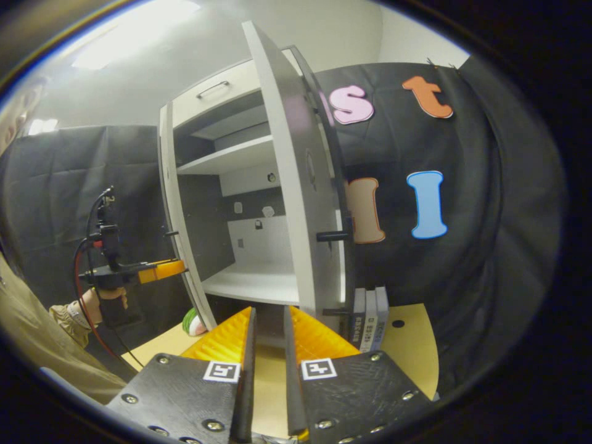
Q1. i need the depth for the white shoe cabinet located at x=242, y=166
(Use 'NOT_FOUND' if it's out of view.)
A1. Approx. 55.3 cm

Q2. Point to the wooden table. (Use 'NOT_FOUND' if it's out of view.)
A2. x=409, y=345

Q3. Where along the depth axis is pixel x=238, y=202, counting from the camera?
A3. Approx. 60.7 cm

Q4. Estimate the camera's range to pixel x=348, y=172.
A4. Approx. 72.2 cm

